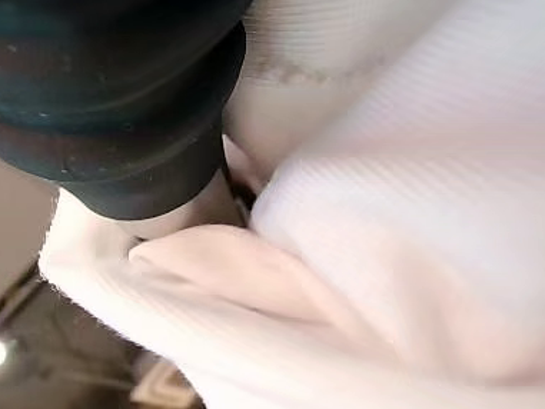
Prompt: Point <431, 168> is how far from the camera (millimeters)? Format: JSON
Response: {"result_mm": 69}

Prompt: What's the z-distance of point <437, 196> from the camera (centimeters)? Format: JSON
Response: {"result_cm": 6.9}

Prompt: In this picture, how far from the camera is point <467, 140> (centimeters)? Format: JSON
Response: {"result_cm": 6.8}

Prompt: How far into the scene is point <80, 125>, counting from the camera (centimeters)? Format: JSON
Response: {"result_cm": 6.7}

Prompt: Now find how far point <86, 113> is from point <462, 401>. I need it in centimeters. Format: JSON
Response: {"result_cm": 7.4}

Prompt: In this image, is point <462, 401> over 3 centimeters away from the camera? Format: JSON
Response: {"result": true}

